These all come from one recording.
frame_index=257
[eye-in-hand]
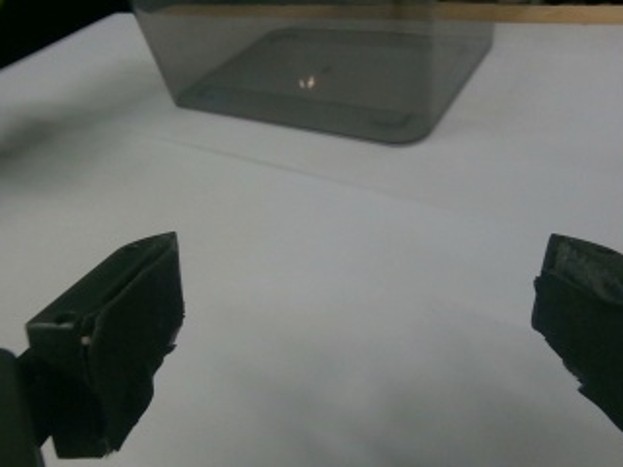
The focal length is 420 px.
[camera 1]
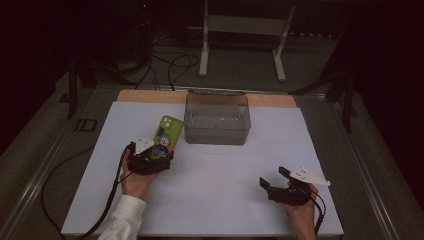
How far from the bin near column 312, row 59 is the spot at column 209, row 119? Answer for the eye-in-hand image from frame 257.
4.5 in
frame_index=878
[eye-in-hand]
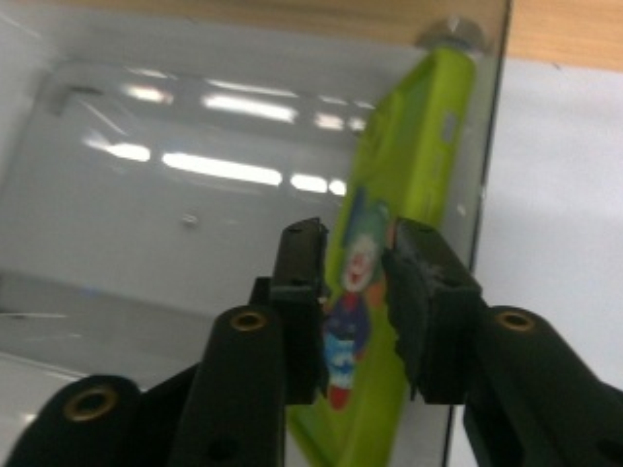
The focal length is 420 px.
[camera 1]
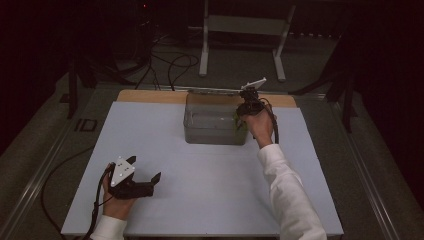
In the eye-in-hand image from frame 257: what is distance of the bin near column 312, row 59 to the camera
9.6 in
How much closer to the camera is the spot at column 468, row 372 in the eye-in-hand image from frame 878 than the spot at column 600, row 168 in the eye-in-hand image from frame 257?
5.4 in
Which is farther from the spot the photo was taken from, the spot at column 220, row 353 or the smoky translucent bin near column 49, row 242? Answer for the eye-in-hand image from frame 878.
the smoky translucent bin near column 49, row 242
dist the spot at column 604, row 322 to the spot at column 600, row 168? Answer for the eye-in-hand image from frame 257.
7.0 in
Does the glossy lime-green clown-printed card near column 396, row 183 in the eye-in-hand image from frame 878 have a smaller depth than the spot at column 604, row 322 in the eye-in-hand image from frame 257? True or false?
false
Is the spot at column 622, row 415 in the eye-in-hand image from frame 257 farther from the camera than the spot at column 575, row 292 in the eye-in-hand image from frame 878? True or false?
false
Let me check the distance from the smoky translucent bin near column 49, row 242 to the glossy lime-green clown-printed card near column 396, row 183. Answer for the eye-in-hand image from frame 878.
7.2 in
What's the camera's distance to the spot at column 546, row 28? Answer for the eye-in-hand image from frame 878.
9.5 in
